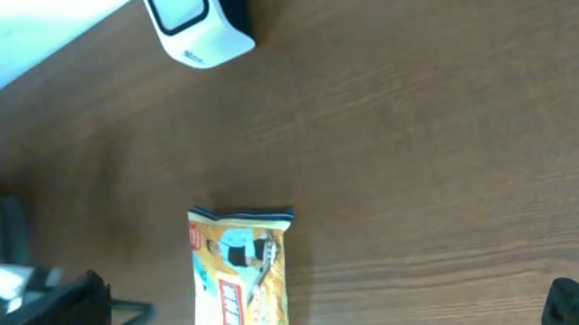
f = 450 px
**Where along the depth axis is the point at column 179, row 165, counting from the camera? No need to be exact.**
57 cm.

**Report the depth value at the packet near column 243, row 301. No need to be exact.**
47 cm.

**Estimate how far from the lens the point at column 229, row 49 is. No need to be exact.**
49 cm.

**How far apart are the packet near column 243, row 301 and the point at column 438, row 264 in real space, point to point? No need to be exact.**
20 cm.

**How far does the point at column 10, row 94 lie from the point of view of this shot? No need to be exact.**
80 cm.

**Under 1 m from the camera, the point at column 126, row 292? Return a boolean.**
True

